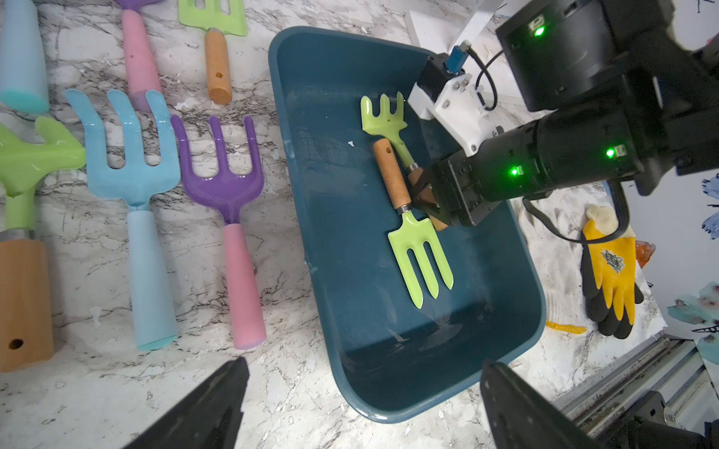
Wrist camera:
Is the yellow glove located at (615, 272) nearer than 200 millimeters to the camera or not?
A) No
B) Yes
A
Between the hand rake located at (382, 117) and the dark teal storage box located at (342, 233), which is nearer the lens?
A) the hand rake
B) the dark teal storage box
B
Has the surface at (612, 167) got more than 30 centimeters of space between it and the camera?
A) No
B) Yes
A
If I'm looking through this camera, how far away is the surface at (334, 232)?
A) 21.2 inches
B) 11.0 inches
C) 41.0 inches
B
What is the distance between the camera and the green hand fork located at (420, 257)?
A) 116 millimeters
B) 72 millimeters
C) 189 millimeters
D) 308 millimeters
D
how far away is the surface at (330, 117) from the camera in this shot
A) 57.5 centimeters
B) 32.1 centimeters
B
